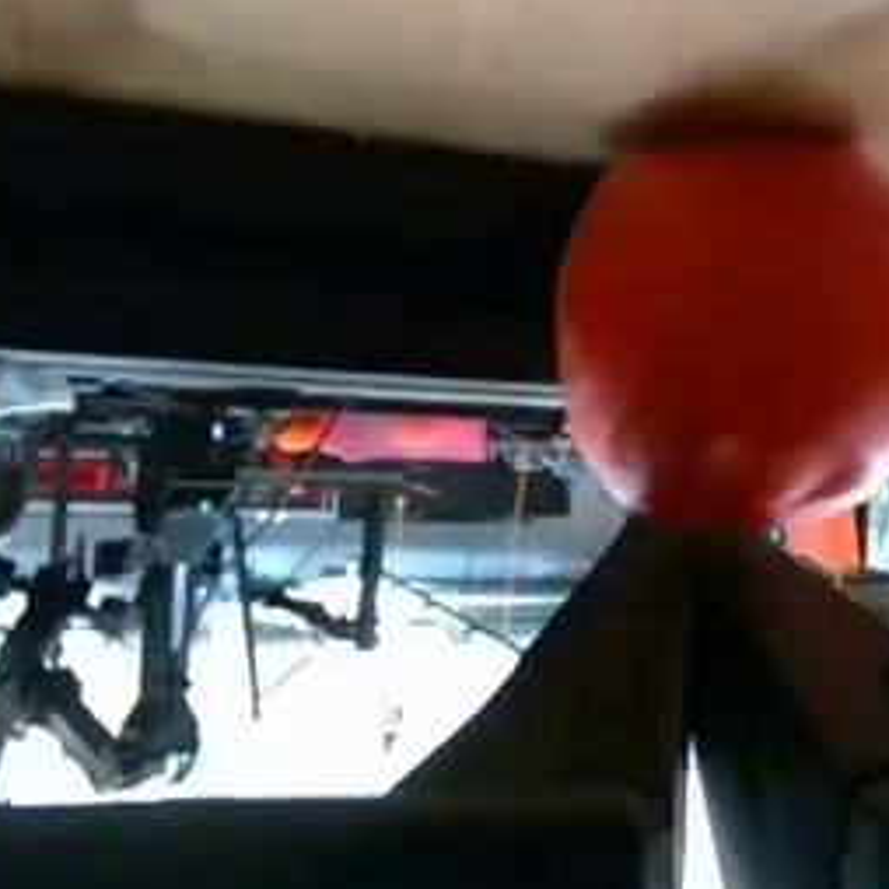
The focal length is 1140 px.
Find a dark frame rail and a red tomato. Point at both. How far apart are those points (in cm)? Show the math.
Dark frame rail: pixel (152, 190), depth ≈ 9.7 cm
Red tomato: pixel (757, 320), depth ≈ 8.2 cm
Difference in the image plane ≈ 5.1 cm
Depth difference = 9.7 − 8.2 = 1.5 cm
Total distance = √(difference in the image plane² + depth difference²) = √(5.1² + 1.5²) = 5.3 cm
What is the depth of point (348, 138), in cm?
9.7
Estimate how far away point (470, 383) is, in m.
0.11
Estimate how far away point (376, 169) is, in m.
0.10
